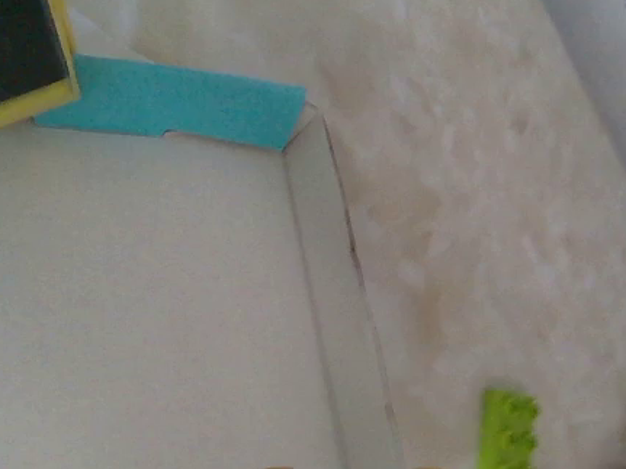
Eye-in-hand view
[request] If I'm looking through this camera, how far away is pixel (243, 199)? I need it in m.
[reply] 0.228 m
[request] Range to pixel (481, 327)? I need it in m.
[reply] 0.289 m
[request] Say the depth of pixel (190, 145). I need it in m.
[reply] 0.220 m
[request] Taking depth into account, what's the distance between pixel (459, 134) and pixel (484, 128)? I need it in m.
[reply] 0.022 m
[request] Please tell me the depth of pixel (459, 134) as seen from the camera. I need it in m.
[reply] 0.304 m
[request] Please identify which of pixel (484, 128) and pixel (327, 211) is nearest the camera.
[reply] pixel (327, 211)
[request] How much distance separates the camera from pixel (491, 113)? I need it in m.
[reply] 0.322 m
